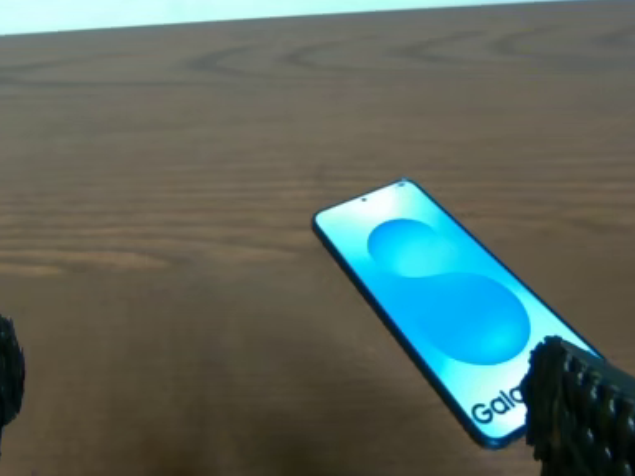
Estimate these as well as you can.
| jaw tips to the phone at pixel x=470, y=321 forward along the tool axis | 0.134 meters. |
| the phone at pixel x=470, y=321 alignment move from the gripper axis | Right 0.096 meters and down 0.104 meters. |
